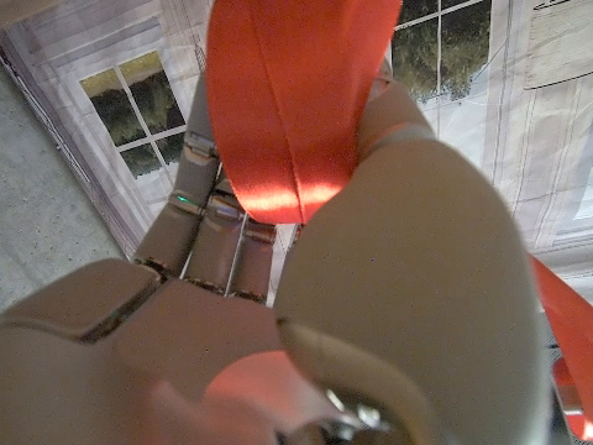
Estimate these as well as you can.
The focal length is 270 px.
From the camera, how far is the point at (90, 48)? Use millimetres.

That's 460 millimetres.

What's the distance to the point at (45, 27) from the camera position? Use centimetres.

It's 44.2 centimetres away.

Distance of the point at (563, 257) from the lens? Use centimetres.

It's roughly 67.2 centimetres from the lens.

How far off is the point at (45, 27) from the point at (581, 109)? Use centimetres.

About 92.2 centimetres.

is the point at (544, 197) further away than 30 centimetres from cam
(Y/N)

Y

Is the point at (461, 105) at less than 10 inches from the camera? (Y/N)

N

